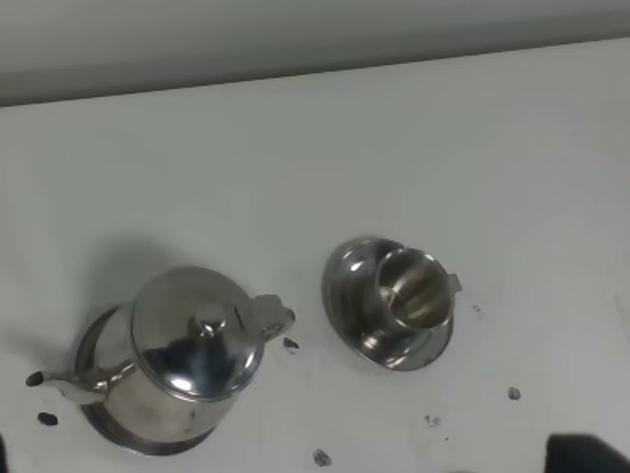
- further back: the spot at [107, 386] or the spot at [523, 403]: The spot at [523, 403]
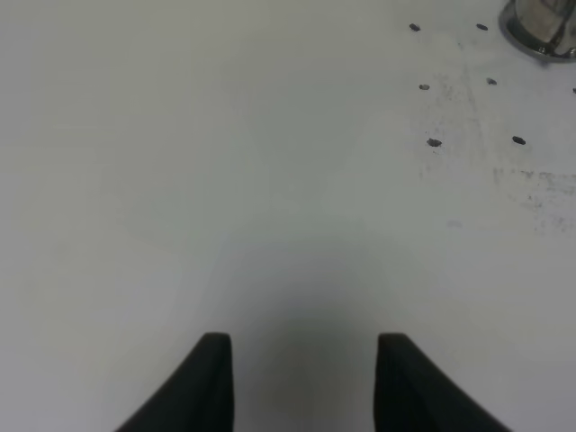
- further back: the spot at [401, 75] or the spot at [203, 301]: The spot at [401, 75]
